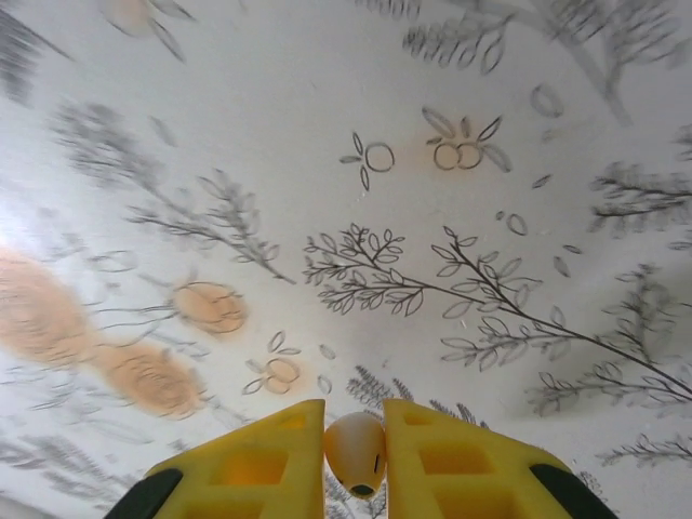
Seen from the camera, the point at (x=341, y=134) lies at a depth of 0.08 m.
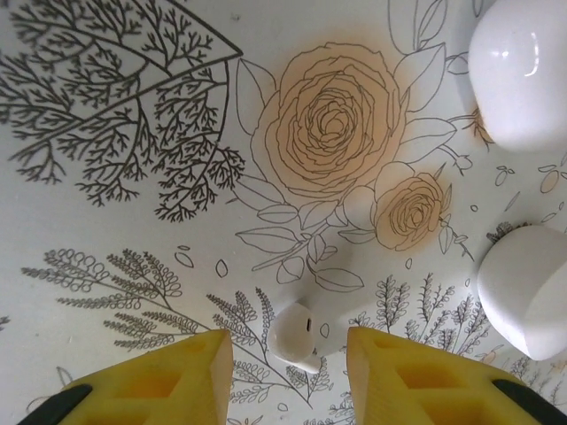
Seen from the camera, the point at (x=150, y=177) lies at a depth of 0.07 m.
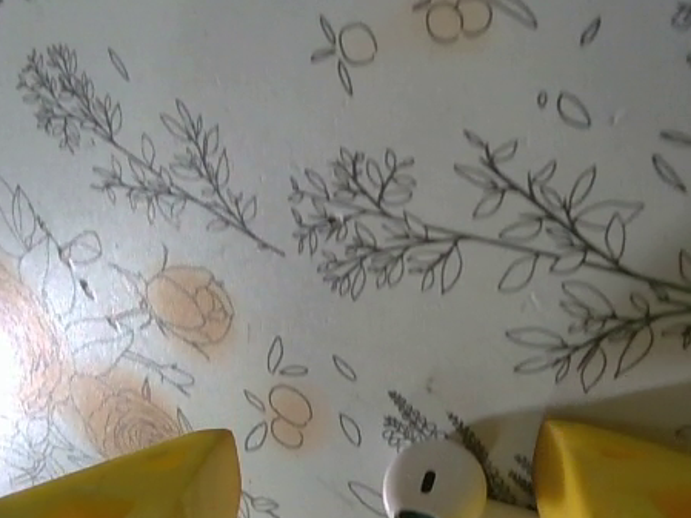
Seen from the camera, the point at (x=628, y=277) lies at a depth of 0.08 m.
